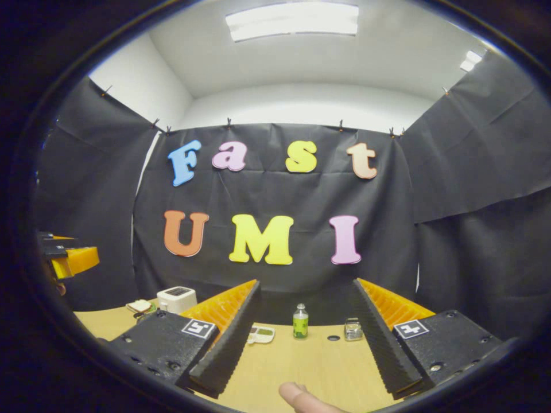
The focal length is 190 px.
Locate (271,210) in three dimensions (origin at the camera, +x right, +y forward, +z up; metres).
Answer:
(-0.025, 1.049, -0.028)

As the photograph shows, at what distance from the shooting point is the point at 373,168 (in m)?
1.056

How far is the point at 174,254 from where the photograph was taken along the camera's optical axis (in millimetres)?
946

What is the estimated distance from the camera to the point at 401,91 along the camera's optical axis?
1688 mm

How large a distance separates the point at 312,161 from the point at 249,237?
2.155 feet

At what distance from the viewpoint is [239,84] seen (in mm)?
2065

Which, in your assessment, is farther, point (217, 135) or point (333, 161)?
point (217, 135)

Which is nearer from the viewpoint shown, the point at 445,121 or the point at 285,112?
the point at 445,121

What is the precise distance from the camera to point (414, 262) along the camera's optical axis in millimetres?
794

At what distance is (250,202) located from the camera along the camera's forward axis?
3.529 ft

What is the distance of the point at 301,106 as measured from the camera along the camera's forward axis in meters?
1.748

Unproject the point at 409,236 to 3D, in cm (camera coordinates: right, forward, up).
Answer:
(77.2, 85.4, -19.9)

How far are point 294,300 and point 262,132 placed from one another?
1263mm

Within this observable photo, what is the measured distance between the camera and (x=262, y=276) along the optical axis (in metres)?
0.916

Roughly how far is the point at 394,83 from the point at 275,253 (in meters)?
2.811

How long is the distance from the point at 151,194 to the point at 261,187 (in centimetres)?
74.2

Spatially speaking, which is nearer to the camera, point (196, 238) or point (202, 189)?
point (196, 238)
